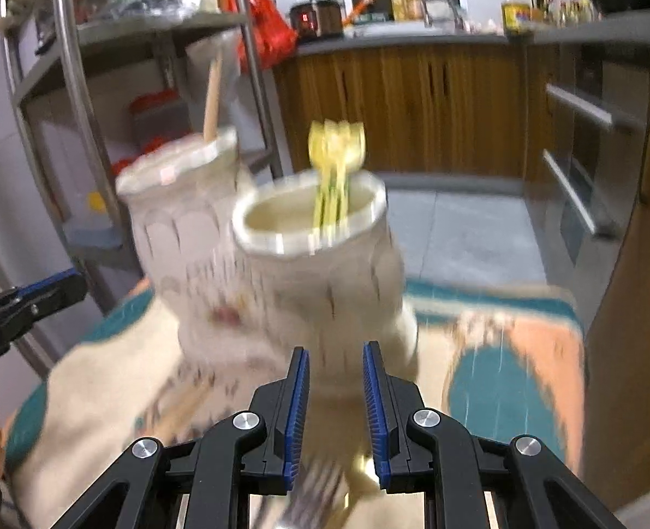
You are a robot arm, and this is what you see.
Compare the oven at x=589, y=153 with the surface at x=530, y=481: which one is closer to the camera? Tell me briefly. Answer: The surface at x=530, y=481 is closer to the camera.
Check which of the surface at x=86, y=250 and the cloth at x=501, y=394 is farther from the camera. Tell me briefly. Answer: Farther: the surface at x=86, y=250
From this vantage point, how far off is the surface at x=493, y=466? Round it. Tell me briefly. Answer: Estimated at 0.06 m.
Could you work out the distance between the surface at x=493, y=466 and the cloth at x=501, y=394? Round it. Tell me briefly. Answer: Best guess: 0.14 m.
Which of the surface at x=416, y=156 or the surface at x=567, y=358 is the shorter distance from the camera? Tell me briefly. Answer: That would be the surface at x=567, y=358.
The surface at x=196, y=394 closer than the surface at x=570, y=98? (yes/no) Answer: yes
